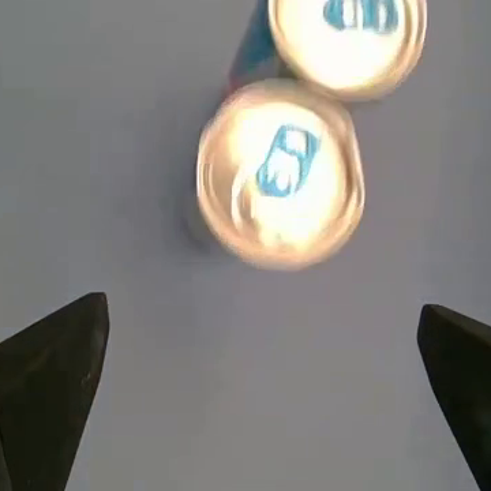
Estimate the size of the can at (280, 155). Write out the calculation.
True size ≈ 5.6 cm
Endpoints: (280, 79), (280, 269)
Apparent size = 269 − 79 = 190 px
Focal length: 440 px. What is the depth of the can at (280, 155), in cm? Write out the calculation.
Depth = focal length × true size / apparent size = 440 × 5.6 / 190 = 13.0 cm
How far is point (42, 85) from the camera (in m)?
0.245
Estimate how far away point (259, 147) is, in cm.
12.6
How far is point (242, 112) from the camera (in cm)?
12.6
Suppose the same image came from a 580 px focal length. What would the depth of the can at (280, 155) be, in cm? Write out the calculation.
Depth = focal length × true size / apparent size = 580 × 5.6 / 190 = 17.1 cm
